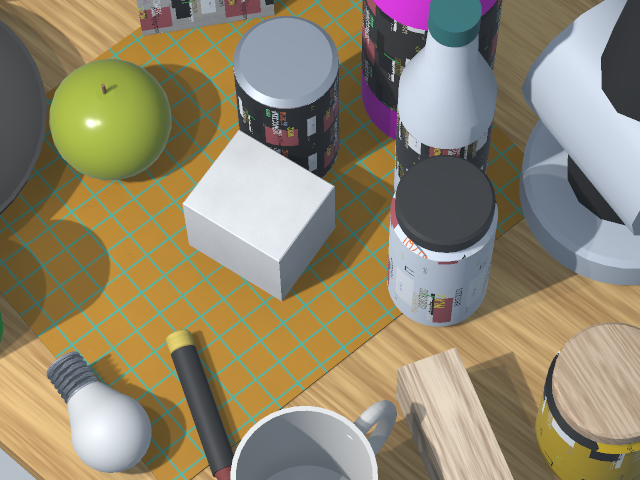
[INFO] measured distance the bottle near (446, 91) to the marker near (201, 403): 0.26 meters.
[INFO] measured distance the bulb near (100, 417) to the box near (260, 214): 0.16 meters.
[INFO] measured distance the spot at pixel (124, 410) to the spot at pixel (595, 460): 0.29 meters.
[INFO] measured distance the spot at pixel (273, 95) to the spot at pixel (456, 423): 0.23 meters.
[INFO] measured distance the spot at pixel (201, 407) to the spot at pixel (293, 57): 0.23 meters.
[INFO] lens-to-box near (260, 214) distance: 1.33 meters.
